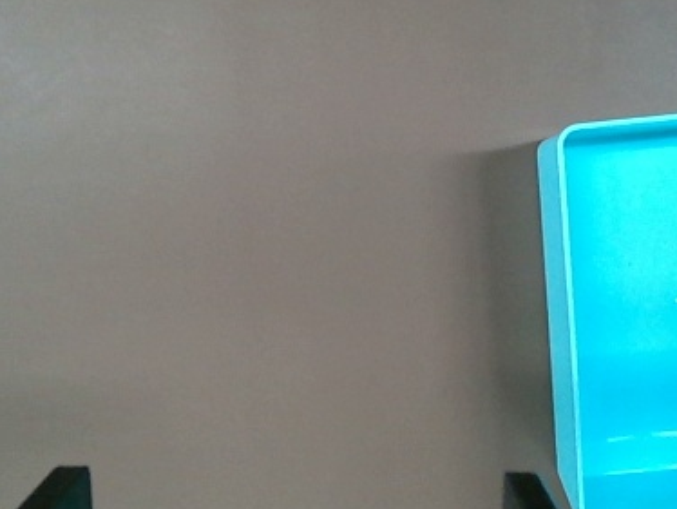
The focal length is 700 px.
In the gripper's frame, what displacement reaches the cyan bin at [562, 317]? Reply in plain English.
Using the gripper's own axes, the move from the fingertips to the cyan bin at [562, 317] is 17.8 cm to the right, 5.2 cm down and 37.2 cm forward.
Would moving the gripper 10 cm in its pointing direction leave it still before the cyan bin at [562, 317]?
yes
